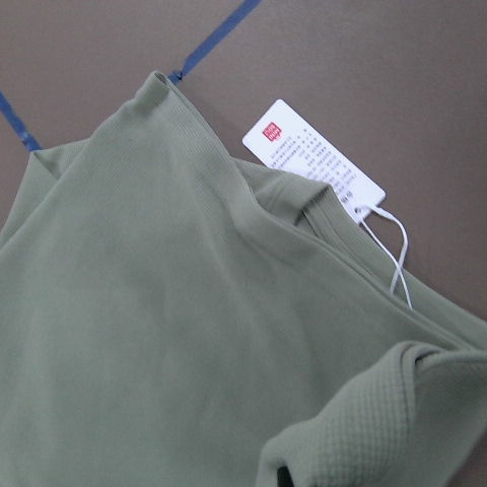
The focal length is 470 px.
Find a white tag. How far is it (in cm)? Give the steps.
Location: (282, 139)
Opposite edges: (260, 120), (367, 215)
Span in pixels = √((367 - 260)² + (215 - 120)²) = 143 px
Physical span ≈ 10.1 cm
Distance = focal length × physical span / span in pixels = 470 × 10.1 / 143 = 33.2 cm
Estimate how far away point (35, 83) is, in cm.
39.0
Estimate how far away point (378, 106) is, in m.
0.309
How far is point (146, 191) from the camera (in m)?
0.344
